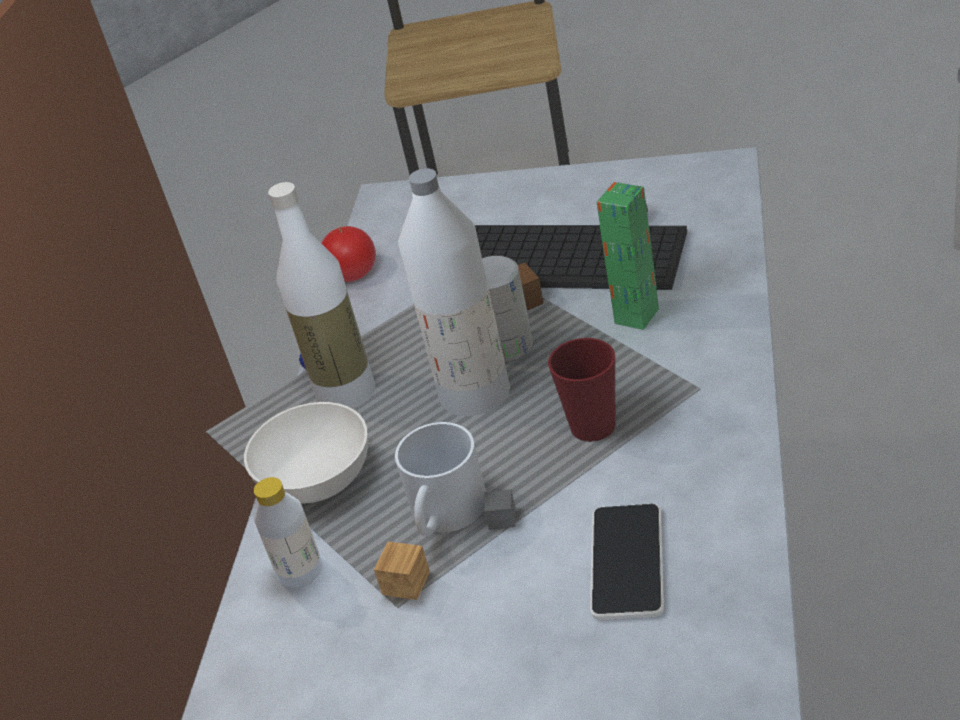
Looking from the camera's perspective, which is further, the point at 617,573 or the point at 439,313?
the point at 439,313

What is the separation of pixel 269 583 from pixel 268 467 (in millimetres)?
166

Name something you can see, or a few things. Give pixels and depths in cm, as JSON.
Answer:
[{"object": "bowl", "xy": [309, 450], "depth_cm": 161.5}, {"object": "box", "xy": [628, 254], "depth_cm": 162.5}]

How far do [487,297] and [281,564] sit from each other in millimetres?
380

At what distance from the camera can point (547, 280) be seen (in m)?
1.79

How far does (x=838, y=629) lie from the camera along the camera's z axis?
95.17 inches

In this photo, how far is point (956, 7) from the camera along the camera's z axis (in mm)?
4106

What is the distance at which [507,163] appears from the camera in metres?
3.87

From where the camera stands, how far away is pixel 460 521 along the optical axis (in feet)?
4.84

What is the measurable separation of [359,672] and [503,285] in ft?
1.65

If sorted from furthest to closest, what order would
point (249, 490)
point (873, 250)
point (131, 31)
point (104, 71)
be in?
point (131, 31), point (873, 250), point (249, 490), point (104, 71)

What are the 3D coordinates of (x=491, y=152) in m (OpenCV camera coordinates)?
(0.033, -0.603, 3.936)

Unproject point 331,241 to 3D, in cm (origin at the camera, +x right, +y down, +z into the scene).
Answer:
(-20.3, -16.2, 185.5)

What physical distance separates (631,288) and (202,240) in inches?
94.80

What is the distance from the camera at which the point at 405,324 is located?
5.878ft

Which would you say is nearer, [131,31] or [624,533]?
[624,533]

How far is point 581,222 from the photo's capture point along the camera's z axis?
1905 mm

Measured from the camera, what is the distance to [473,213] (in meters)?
1.97
